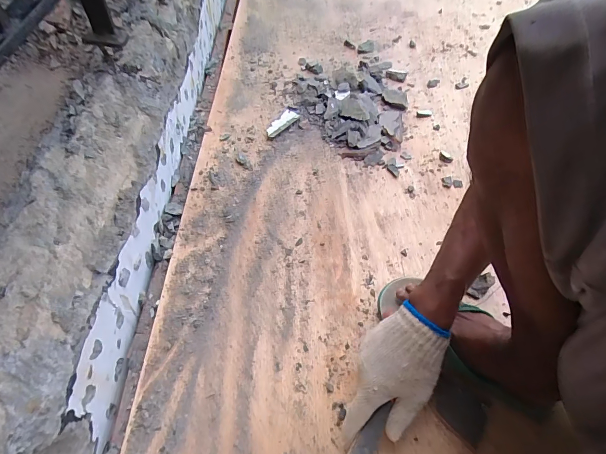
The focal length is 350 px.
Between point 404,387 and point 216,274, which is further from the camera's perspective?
point 216,274

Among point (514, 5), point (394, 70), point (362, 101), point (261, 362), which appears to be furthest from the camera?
point (514, 5)

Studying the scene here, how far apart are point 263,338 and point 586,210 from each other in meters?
0.438

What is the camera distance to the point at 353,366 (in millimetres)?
512

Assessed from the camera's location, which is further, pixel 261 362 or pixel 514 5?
pixel 514 5

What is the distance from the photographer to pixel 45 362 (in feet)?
1.229

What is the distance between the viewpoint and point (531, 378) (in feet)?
1.474

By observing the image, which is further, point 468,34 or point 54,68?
point 468,34

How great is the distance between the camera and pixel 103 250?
1.566 feet

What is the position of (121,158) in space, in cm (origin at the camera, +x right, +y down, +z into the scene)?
(-28.3, -10.7, 55.2)

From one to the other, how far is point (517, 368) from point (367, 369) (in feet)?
0.668

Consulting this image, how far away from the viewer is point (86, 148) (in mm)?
521

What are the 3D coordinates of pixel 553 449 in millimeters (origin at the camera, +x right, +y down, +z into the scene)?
(339, 301, 480)

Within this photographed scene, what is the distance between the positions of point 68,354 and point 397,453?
415mm

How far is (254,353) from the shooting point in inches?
20.26

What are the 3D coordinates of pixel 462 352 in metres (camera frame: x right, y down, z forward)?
(0.219, 0.173, 0.489)

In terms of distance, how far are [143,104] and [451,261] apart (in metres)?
0.553

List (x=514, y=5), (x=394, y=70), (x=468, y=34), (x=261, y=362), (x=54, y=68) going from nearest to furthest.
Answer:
(x=261, y=362)
(x=54, y=68)
(x=394, y=70)
(x=468, y=34)
(x=514, y=5)

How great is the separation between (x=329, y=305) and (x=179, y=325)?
0.230 m

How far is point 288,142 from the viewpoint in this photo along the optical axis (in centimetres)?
77.2

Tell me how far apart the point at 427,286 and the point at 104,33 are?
60.2 centimetres

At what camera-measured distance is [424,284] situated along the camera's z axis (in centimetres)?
43.2

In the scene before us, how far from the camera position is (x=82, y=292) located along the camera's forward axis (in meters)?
0.439
